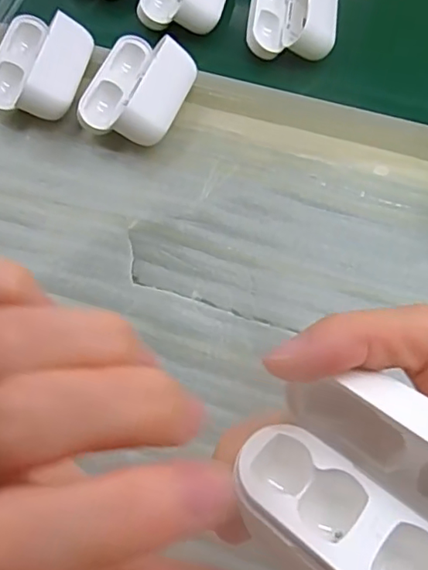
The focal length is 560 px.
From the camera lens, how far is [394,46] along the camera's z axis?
13.71 inches

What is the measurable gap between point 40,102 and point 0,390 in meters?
0.246

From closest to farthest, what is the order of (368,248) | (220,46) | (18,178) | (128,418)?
1. (128,418)
2. (368,248)
3. (18,178)
4. (220,46)

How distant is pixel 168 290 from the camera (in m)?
0.285

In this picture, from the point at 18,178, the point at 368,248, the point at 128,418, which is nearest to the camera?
the point at 128,418

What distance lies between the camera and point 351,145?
30.9 cm

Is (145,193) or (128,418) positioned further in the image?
(145,193)

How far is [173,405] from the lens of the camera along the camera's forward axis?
0.362 ft

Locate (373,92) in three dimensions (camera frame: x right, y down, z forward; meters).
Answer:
(0.101, -0.122, 0.344)

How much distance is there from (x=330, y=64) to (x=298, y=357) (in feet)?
0.928

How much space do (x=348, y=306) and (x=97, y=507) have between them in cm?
20.4

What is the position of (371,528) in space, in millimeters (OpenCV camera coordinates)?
(33, 50, 120)

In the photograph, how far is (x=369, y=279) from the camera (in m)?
0.281

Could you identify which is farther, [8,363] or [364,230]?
[364,230]

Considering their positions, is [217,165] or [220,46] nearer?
[217,165]

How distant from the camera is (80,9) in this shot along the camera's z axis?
1.221ft

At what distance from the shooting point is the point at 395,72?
0.344 meters

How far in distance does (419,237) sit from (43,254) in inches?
7.65

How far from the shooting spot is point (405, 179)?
297mm

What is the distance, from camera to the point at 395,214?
0.291 m

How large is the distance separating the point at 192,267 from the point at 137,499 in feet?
0.646

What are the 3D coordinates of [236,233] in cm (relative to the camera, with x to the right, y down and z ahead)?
(1.2, -2.7, 29.2)

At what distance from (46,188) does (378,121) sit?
19.5 centimetres
